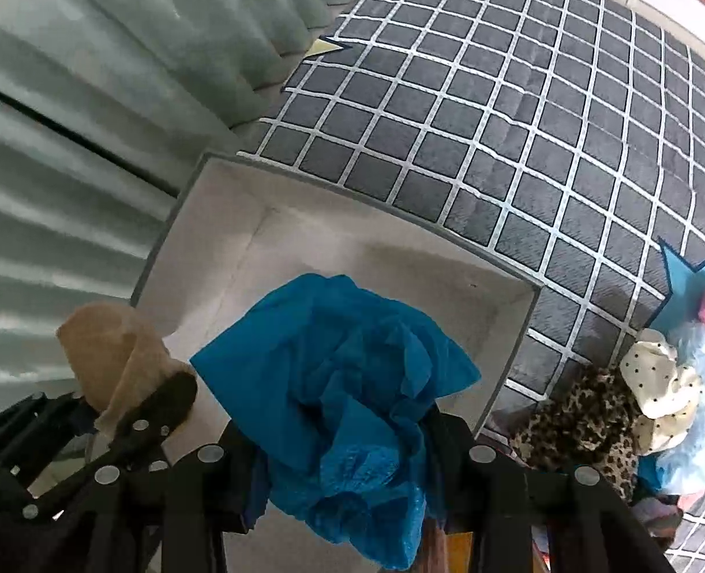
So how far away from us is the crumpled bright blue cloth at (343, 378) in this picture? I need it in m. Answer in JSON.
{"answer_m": 0.091}
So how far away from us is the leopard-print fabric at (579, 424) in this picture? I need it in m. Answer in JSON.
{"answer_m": 0.183}
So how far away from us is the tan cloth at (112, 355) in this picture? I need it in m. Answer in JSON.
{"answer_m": 0.133}
